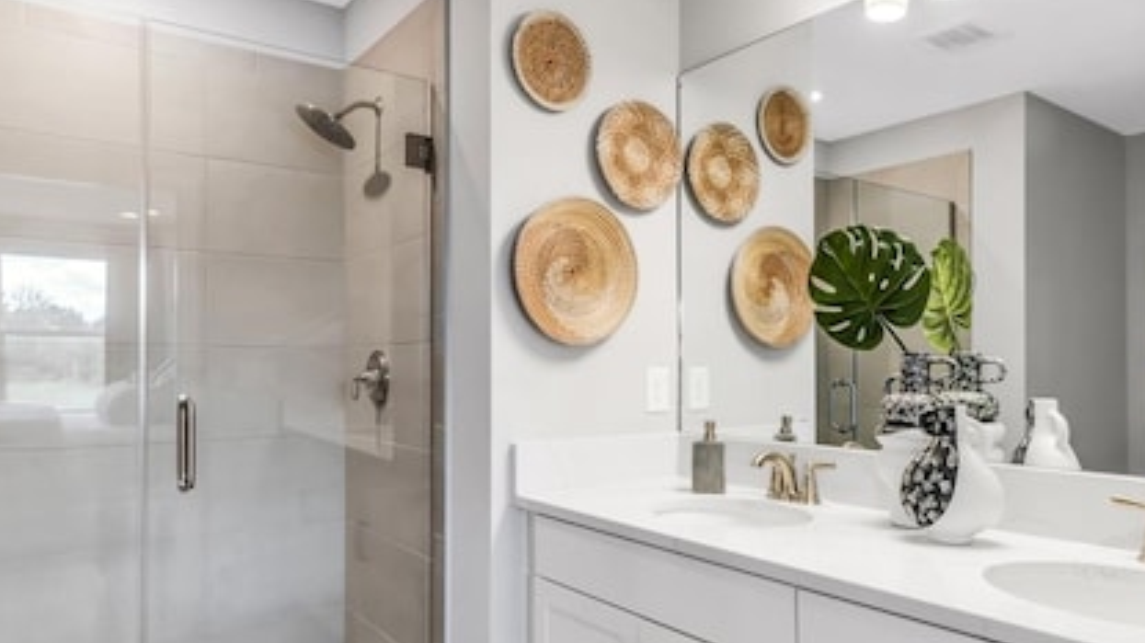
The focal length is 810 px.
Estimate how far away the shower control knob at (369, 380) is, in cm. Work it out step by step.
Endpoints: (375, 349), (375, 409)
Physical size ≈ 18.3 cm
Size in the image = 409 − 349 = 60 px
Depth = focal length × physical size / size in the image = 810 × 18.3 / 60 = 247.1 cm
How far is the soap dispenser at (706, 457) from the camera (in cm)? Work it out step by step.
Endpoints: (708, 420), (708, 494)
Physical size ≈ 19.0 cm
Size in the image = 494 − 420 = 74 px
Depth = focal length × physical size / size in the image = 810 × 19.0 / 74 = 208.0 cm
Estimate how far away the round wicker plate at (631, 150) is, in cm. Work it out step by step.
Endpoints: (636, 99), (636, 213)
Physical size ≈ 31.4 cm
Size in the image = 213 − 99 = 114 px
Depth = focal length × physical size / size in the image = 810 × 31.4 / 114 = 223.1 cm
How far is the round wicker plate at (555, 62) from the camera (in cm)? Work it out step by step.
Endpoints: (550, 11), (550, 112)
Physical size ≈ 25.9 cm
Size in the image = 112 − 11 = 101 px
Depth = focal length × physical size / size in the image = 810 × 25.9 / 101 = 207.7 cm
